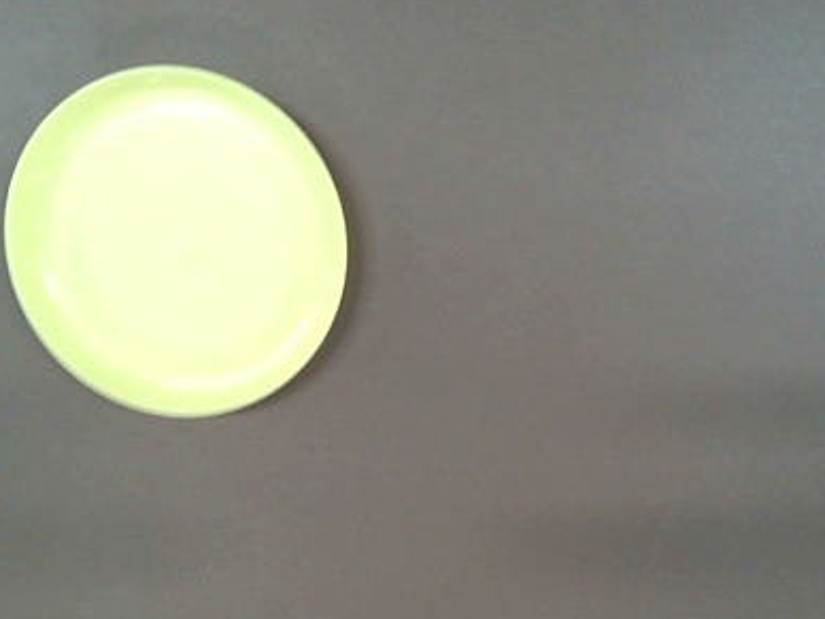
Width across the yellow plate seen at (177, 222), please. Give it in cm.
18.5 cm.
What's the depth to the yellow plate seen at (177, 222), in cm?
45.4 cm.
